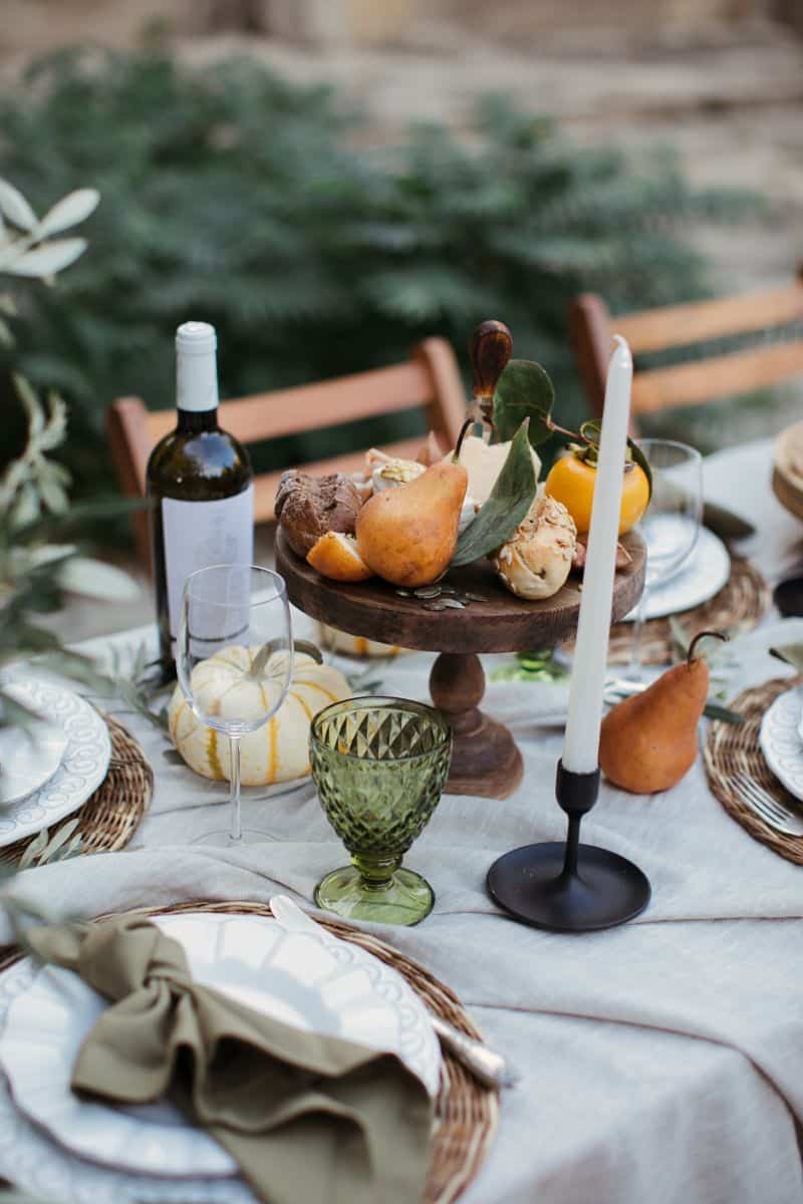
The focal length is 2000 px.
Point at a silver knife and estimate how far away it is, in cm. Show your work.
Location: (443, 1029)
Opposite edges: (272, 899), (513, 1083)
Span in pixels = sqrt((513 - 272)^2 + (1083 - 899)^2) = 303 px
Actual span ≈ 17.9 cm
Distance from the camera = focal length * actual span / span in pixels = 2000 * 17.9 / 303 = 118.2 cm
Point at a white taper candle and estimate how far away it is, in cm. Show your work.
Location: (599, 573)
Opposite edges: (578, 772), (621, 338)
Span in pixels = sqrt((621 - 578)^2 + (772 - 338)^2) = 436 px
Actual span ≈ 26.7 cm
Distance from the camera = focal length * actual span / span in pixels = 2000 * 26.7 / 436 = 122.5 cm
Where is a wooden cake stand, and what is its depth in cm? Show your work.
Location: (457, 644)
Opposite edges: (290, 597), (622, 615)
Span in pixels = sqrt((622 - 290)^2 + (615 - 597)^2) = 332 px
Actual span ≈ 23.0 cm
Distance from the camera = focal length * actual span / span in pixels = 2000 * 23.0 / 332 = 138.6 cm
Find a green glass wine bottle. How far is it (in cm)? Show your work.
Location: (195, 486)
Opposite edges: (169, 673), (205, 321)
Span in pixels = sqrt((205 - 169)^2 + (673 - 321)^2) = 354 px
Actual span ≈ 26.9 cm
Distance from the camera = focal length * actual span / span in pixels = 2000 * 26.9 / 354 = 152.0 cm
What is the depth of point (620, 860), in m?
1.37
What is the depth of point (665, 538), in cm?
165.9
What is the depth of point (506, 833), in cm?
141.1
